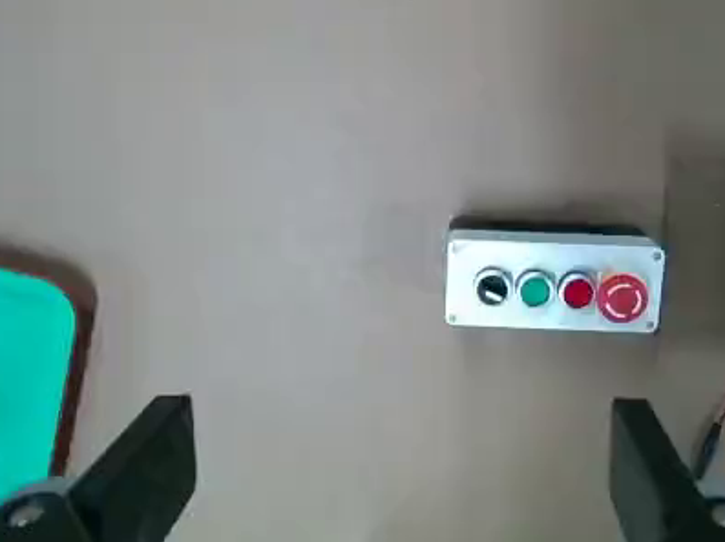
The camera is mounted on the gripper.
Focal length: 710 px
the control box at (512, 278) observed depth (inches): 22
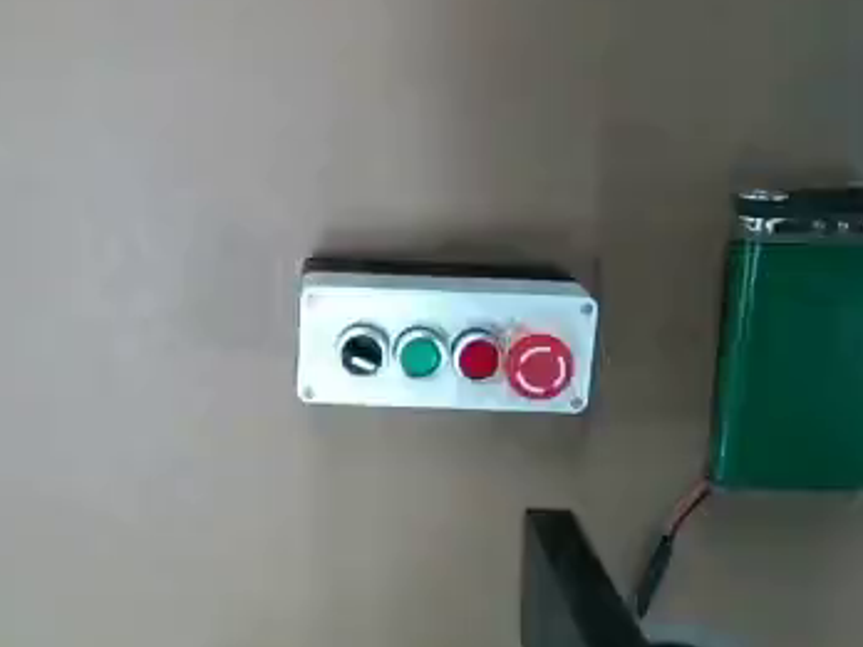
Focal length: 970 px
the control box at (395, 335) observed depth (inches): 22
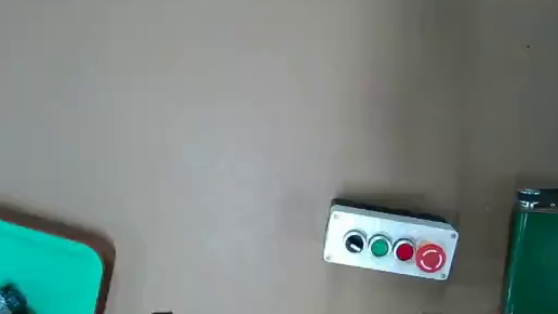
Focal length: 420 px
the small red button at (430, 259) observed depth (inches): 21
